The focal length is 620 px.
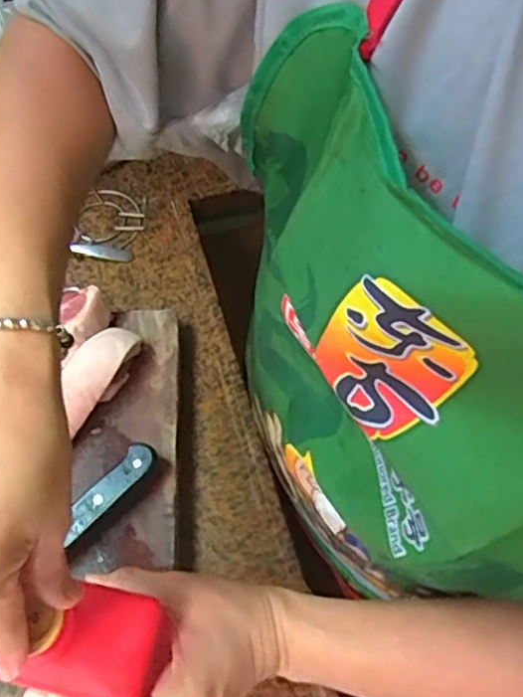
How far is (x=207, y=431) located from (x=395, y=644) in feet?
0.876

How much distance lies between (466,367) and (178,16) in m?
0.214

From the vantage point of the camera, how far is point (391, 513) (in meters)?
0.311

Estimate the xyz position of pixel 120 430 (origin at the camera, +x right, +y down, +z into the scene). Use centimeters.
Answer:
(-12.6, 7.0, 55.8)

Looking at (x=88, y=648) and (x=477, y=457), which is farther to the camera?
(x=88, y=648)

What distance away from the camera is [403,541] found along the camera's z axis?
0.990ft

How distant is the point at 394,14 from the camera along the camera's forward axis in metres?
0.191

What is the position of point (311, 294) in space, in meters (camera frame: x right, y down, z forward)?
(0.022, -0.025, 0.283)

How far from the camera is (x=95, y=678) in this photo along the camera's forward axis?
341 mm

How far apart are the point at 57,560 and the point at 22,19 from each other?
0.281 meters

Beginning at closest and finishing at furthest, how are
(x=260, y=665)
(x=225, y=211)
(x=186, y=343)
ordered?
(x=260, y=665) → (x=186, y=343) → (x=225, y=211)

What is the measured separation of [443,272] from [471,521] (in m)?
0.112

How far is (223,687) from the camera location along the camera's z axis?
36.6cm

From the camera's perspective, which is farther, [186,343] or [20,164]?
[186,343]

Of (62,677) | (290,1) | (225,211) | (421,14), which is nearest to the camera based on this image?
(421,14)

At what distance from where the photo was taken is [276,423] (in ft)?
1.507

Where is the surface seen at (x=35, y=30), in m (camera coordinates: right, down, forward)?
(-0.125, -0.176, 0.313)

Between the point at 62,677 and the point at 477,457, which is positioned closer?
the point at 477,457

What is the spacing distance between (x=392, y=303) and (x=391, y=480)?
0.396ft

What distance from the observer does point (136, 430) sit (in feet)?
1.836

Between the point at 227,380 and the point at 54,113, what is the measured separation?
1.159ft

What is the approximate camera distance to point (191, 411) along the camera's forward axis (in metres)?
0.610

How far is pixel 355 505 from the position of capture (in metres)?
0.347
